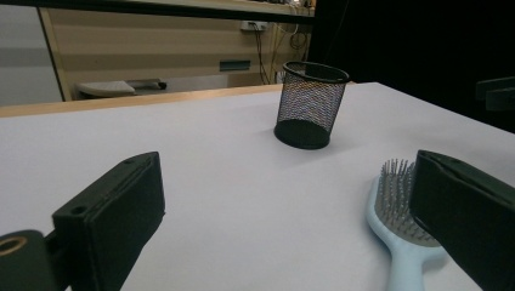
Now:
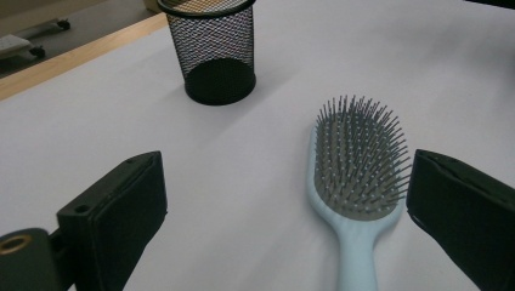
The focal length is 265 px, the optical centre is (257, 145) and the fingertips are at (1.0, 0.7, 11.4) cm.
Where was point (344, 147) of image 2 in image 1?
[401, 192]
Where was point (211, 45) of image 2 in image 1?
[308, 103]
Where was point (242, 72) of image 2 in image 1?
[321, 131]
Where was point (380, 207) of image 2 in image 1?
[430, 239]
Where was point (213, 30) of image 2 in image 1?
[313, 93]
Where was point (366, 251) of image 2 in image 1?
[415, 266]
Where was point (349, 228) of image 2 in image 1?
[401, 245]
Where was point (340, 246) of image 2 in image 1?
[392, 258]
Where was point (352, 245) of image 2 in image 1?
[403, 257]
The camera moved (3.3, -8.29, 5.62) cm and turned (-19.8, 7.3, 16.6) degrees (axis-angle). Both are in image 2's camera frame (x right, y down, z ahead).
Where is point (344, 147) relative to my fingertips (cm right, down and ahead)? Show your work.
Same point in image 1: (401, 192)
Lens distortion: small
Without the rotation = (401, 192) rotated by (19.8, -7.3, -16.6) degrees = (357, 63)
Disparity in y = 63 - 147 = -84 px
Pixels from centre = 63 - 145 = -82 px
Depth = (focal length × move down - pixels from centre × move ahead) / disparity = (265 × (-8.29) - (-82) × 5.62) / (-84) = (-2196.85 - (-460.84)) / (-84) = -1736.01 / (-84) = 20.7 cm
Right of the camera = (x - centre x) × depth / focal length = (344 - 257) × 20.7 / 265 = 6.8 cm
Down from the camera = (y - centre y) × depth / focal length = (147 - 145) × 20.7 / 265 = 0.2 cm
From the fingertips = (right, down, depth) - fingertips = (6.8, 0.2, 20.7) - (1.0, 0.7, 11.4) = (5.8, -0.5, 9.3) cm
Is that point where the fingertips would close? no
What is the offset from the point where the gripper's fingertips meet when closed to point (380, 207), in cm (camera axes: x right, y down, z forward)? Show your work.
Same point in image 1: (430, 239)
Lens distortion: small
Without the rotation = (430, 239) rotated by (19.8, -7.3, -16.6) degrees = (386, 99)
Disparity in y = 99 - 207 = -108 px
Pixels from centre = 99 - 145 = -46 px
Depth = (focal length × move down - pixels from centre × move ahead) / disparity = (265 × (-8.29) - (-46) × 5.62) / (-108) = (-2196.85 - (-258.52)) / (-108) = -1938.33 / (-108) = 17.9 cm
Right of the camera = (x - centre x) × depth / focal length = (380 - 257) × 17.9 / 265 = 8.3 cm
Down from the camera = (y - centre y) × depth / focal length = (207 - 145) × 17.9 / 265 = 4.2 cm
From the fingertips = (right, down, depth) - fingertips = (8.3, 4.2, 17.9) - (1.0, 0.7, 11.4) = (7.3, 3.5, 6.5) cm
Is that point where the fingertips would close? no
